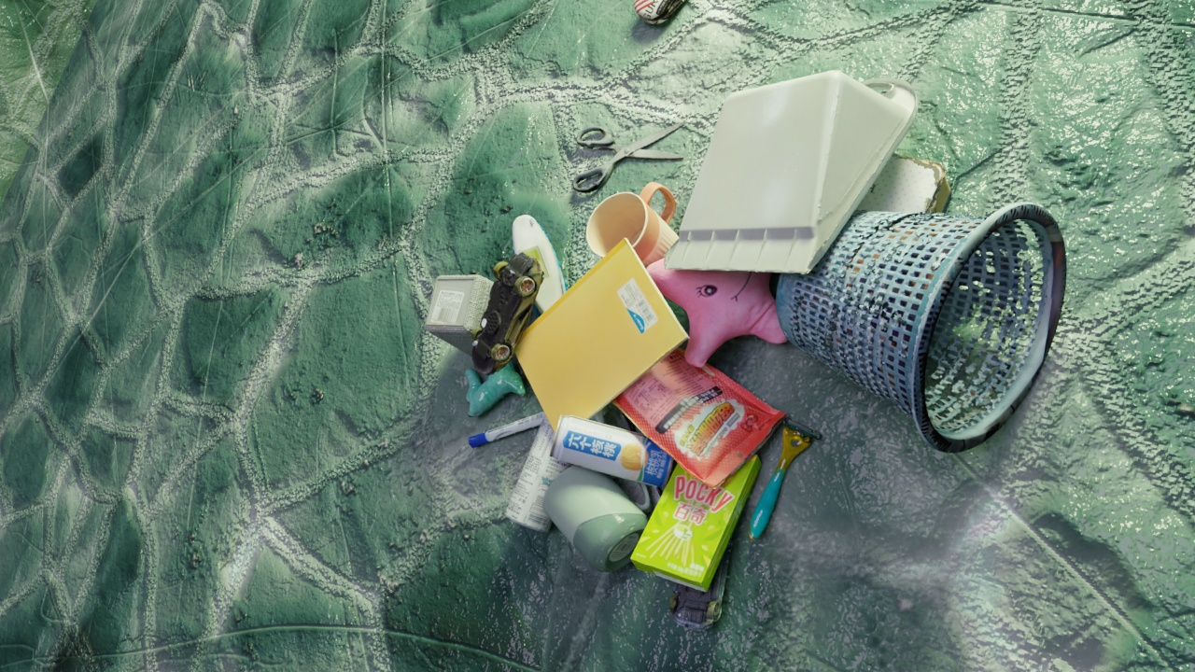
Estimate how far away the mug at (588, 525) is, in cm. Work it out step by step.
Endpoints: (552, 481), (629, 562)
Real size ≈ 12.8 cm
Apparent size = √((629 − 552)² + (562 − 481)²) = 112 px
Focal length ≈ 860 px
Distance from the camera = focal length × real size ÷ apparent size = 860 × 12.8 ÷ 112 = 98.3 cm
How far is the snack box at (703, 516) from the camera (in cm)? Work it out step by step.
Endpoints: (756, 456), (697, 589)
Real size ≈ 15.6 cm
Apparent size = √((756 − 697)² + (589 − 456)²) = 145 px
Distance from the camera = focal length × real size ÷ apparent size = 860 × 15.6 ÷ 145 = 92.5 cm
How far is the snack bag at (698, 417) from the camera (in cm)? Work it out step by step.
Endpoints: (649, 369), (752, 455)
Real size ≈ 15.1 cm
Apparent size = √((752 − 649)² + (455 − 369)²) = 134 px
Distance from the camera = focal length × real size ÷ apparent size = 860 × 15.1 ÷ 134 = 96.9 cm
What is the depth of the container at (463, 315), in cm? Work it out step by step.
Endpoints: (479, 274), (459, 350)
Real size ≈ 10.4 cm
Apparent size = √((479 − 459)² + (350 − 274)²) = 79 px
Distance from the camera = focal length × real size ÷ apparent size = 860 × 10.4 ÷ 79 = 113.2 cm
